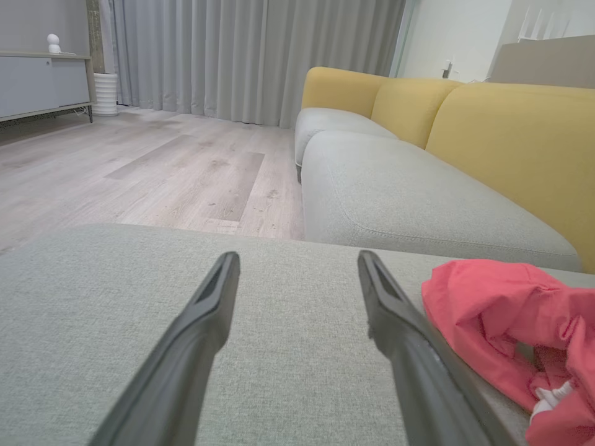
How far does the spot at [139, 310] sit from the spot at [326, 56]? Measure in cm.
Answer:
366.6
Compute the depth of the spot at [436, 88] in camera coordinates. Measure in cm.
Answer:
165.0
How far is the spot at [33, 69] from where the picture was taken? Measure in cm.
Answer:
183.9
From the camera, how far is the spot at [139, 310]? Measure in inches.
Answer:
10.3
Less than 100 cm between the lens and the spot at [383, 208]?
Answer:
yes
